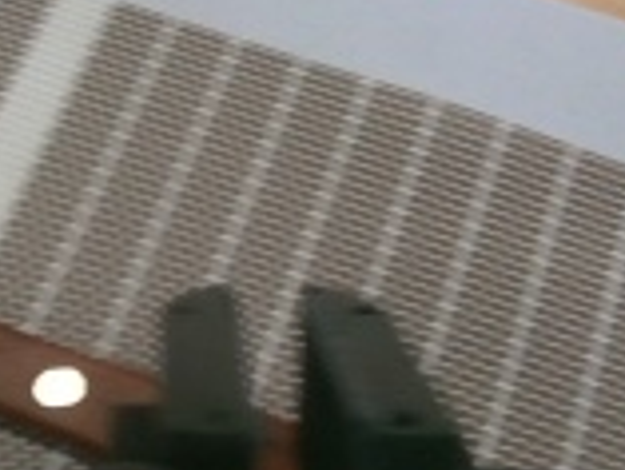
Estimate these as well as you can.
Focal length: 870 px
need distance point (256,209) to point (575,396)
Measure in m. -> 0.062
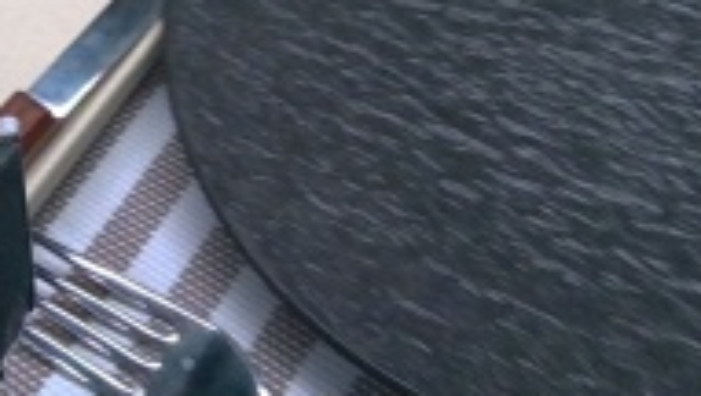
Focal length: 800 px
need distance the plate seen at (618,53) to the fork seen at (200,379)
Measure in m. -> 0.121
